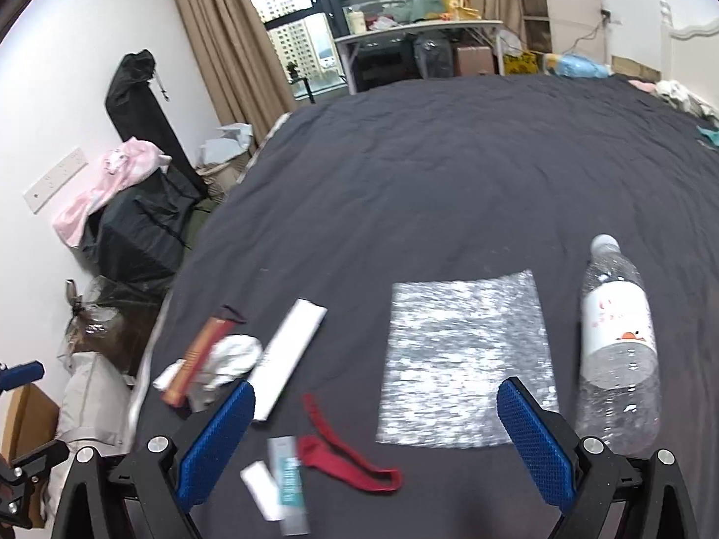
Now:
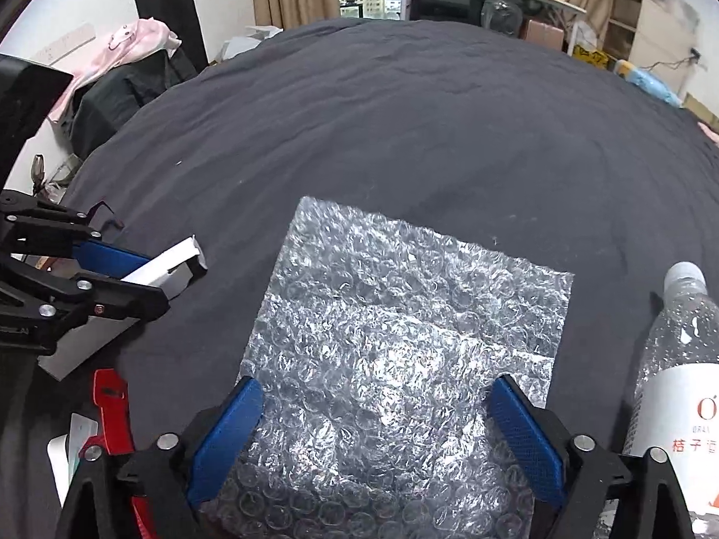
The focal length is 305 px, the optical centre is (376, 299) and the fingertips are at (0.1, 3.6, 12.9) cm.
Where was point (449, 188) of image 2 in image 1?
[458, 243]
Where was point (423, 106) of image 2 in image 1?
[418, 189]
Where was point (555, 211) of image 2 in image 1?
[520, 237]
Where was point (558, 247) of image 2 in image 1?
[526, 259]
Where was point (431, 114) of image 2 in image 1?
[426, 194]
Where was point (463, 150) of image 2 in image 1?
[456, 216]
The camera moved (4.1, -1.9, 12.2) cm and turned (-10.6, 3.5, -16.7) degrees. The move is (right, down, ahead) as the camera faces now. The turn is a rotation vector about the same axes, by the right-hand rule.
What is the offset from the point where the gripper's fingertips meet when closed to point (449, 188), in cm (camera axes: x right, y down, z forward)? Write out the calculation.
Same point in image 1: (458, 243)
Lens distortion: too large to triangulate
Depth by eye: about 17.0 cm
Right of the camera: about 4.4 cm
Down from the camera: about -6.7 cm
Offset = (right, down, depth) - fingertips = (4.4, -6.7, 17.0) - (0.1, 3.6, 12.9) = (4.3, -10.3, 4.1) cm
If I closed now, would that point be between the fingertips? no
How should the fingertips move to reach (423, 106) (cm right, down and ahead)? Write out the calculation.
Same point in image 1: (418, 189)
Lens distortion: too large to triangulate
Depth by eye: about 23.4 cm
Right of the camera: about 4.3 cm
Down from the camera: about -17.6 cm
Offset = (right, down, depth) - fingertips = (4.3, -17.6, 23.4) - (0.1, 3.6, 12.9) = (4.2, -21.2, 10.5) cm
If I closed now, would that point be between the fingertips? no
